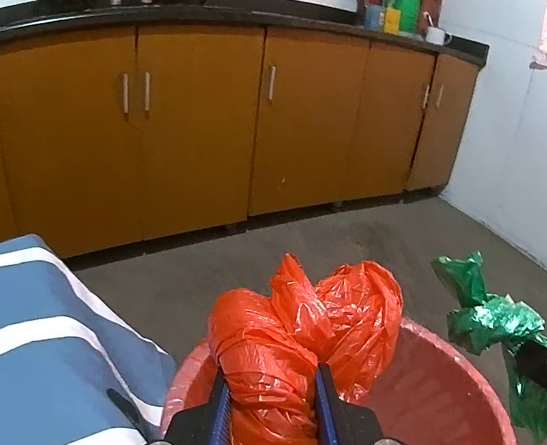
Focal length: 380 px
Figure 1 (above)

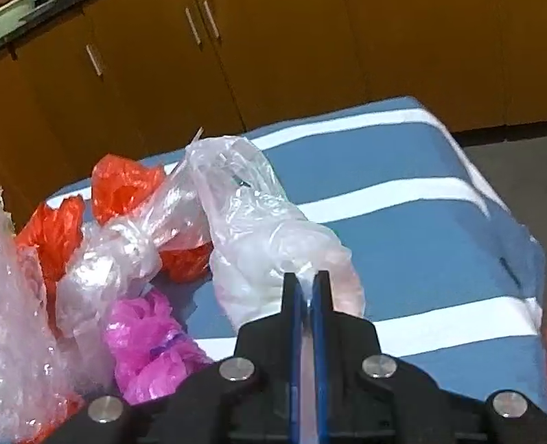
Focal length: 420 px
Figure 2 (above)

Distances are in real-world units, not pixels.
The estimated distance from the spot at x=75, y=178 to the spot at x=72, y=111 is 0.302 m.
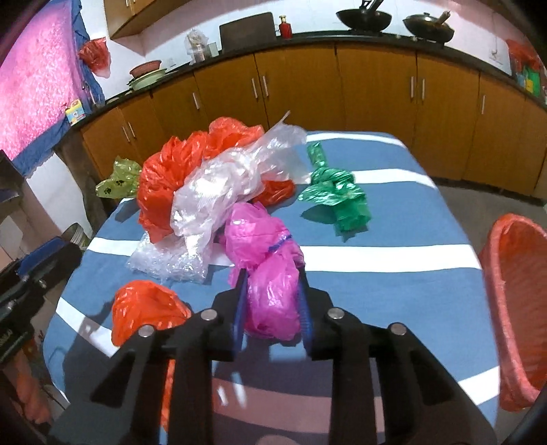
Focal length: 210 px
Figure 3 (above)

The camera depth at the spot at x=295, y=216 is 0.227 m.
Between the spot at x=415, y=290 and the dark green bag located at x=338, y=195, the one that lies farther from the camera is the dark green bag located at x=338, y=195.
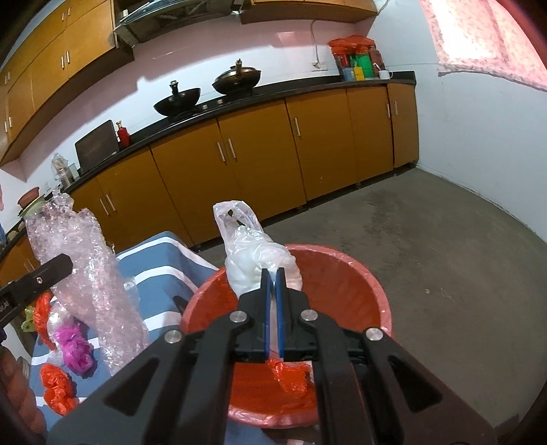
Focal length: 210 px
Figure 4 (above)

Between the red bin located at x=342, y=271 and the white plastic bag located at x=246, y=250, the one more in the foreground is the white plastic bag.
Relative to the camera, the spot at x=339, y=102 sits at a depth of 1.069 m.
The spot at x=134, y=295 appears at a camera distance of 0.321 m.
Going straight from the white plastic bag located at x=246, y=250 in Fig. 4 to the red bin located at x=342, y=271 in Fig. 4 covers 0.211 m.
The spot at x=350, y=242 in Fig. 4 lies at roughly 1.021 m from the camera.
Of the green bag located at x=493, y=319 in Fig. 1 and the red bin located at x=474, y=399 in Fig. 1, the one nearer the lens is the green bag.
